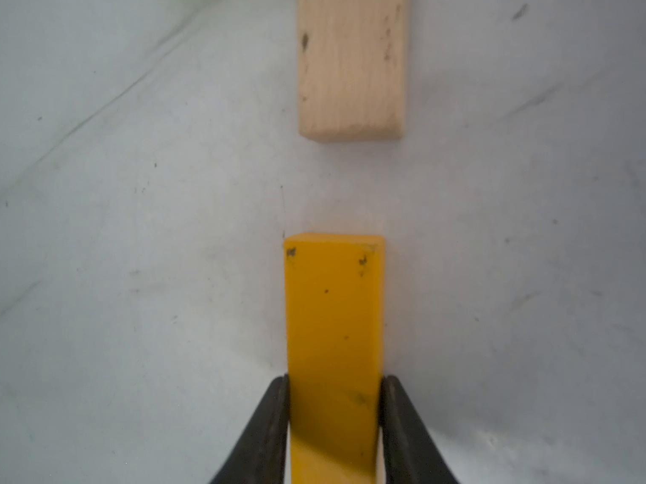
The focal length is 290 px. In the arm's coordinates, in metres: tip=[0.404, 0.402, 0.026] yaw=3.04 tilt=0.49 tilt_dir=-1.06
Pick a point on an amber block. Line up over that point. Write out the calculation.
Amber block: at (332, 309)
Going straight down, the gripper lands at: (338, 392)
Gap right in the picture ≈ 0.002 m
Gap up in the picture ≈ 0.031 m
Picture right, in the arm's axes = (cos(yaw), sin(yaw)) = (cos(3.04), sin(3.04)) = (-0.995, 0.101)
Picture up, in the arm's axes = (-sin(yaw), cos(yaw)) = (-0.101, -0.995)
Move = gap right * picture right + gap up * picture up = 0.002 * (-0.995, 0.101) + 0.031 * (-0.101, -0.995) = (-0.005, -0.031) m
Goal = tip + move = (0.404, 0.402) + (-0.005, -0.031) = (0.399, 0.371) m
Length of the move = sqrt((-0.005)^2 + (-0.031)^2) = 0.031 m
Lined up already (within 0.02 m)? 0.031 >= 0.02, so no
